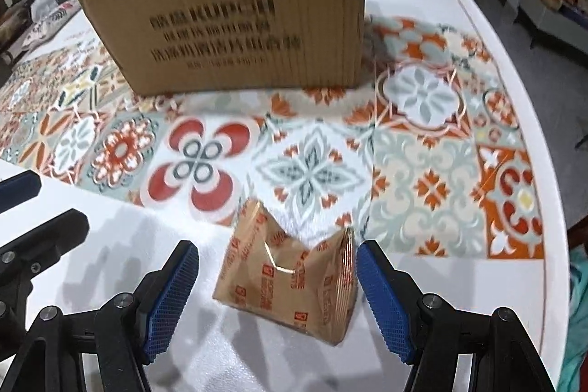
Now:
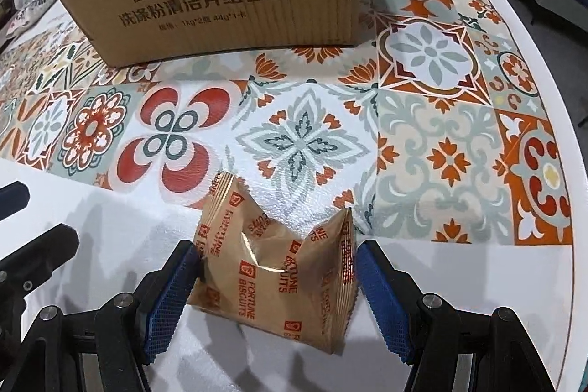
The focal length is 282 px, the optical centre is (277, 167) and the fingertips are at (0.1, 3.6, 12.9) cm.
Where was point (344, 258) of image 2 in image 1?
[343, 266]
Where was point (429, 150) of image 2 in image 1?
[415, 181]
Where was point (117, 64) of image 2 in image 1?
[143, 92]
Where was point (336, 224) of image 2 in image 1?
[337, 239]
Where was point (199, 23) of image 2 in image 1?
[224, 64]
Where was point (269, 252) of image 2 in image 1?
[284, 258]
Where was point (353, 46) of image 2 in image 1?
[355, 88]
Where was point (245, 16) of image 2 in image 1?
[264, 62]
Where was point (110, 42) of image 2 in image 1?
[140, 73]
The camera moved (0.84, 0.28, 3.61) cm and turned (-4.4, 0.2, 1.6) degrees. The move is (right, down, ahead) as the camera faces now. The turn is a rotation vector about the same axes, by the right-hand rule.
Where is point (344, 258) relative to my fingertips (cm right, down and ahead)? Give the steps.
Match in image 1: (343, 266)
Lens distortion: too large to triangulate
Estimated depth ≈ 11.3 cm
Right of the camera ≈ 2.8 cm
Down from the camera ≈ 3.9 cm
Offset = (right, down, depth) - fingertips = (2.8, 3.9, 11.3) - (0.1, 3.6, 12.9) = (2.7, 0.3, -1.6) cm
Would closing now pinch that exact spot? maybe
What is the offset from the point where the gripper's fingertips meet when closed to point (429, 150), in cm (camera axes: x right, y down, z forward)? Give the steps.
Match in image 1: (415, 181)
Lens distortion: too large to triangulate
Estimated depth ≈ 14.9 cm
Right of the camera ≈ 9.0 cm
Down from the camera ≈ -1.0 cm
Offset = (right, down, depth) - fingertips = (9.0, -1.0, 14.9) - (0.1, 3.6, 12.9) = (8.9, -4.6, 2.0) cm
Would closing now pinch that exact spot? no
